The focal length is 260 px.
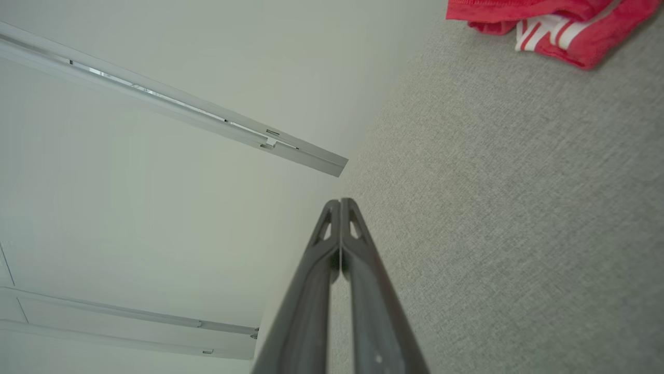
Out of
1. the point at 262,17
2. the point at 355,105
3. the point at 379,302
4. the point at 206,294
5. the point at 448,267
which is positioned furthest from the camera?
the point at 206,294

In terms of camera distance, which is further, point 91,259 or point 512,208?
point 91,259

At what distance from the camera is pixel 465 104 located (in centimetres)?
21.5

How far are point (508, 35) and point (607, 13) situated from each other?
3.03 inches

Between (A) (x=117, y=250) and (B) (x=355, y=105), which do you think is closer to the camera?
(B) (x=355, y=105)

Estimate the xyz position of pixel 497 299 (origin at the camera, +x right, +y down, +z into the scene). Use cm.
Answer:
(9.6, 6.6, 14.5)

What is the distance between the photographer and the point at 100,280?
1037 mm

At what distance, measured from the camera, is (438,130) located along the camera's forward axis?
236 millimetres

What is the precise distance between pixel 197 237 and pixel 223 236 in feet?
0.312

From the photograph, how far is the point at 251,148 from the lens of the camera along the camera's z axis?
0.756 meters

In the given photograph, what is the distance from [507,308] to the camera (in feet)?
0.456

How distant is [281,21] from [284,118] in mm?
231

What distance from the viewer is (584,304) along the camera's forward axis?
0.111 metres

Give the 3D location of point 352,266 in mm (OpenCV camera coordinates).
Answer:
(6, 24, 75)

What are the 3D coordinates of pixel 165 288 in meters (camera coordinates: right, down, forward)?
(-0.720, 0.443, 1.094)

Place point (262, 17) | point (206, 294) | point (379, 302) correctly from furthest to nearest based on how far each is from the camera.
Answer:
point (206, 294), point (262, 17), point (379, 302)

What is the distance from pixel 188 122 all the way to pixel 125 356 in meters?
0.880

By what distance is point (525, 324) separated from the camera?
0.424 feet

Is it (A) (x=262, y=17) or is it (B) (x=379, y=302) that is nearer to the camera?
(B) (x=379, y=302)

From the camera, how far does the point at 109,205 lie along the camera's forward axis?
0.833 metres

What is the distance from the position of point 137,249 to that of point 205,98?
685 mm

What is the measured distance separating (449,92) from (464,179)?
0.321 ft

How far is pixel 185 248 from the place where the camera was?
96.6 centimetres
